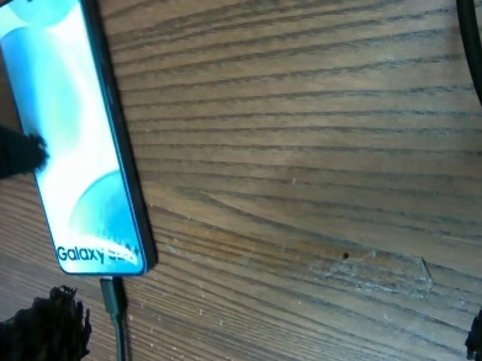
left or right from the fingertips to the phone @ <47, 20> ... Left.
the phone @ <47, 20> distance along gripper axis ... 143 mm.
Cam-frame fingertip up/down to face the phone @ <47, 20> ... Up.
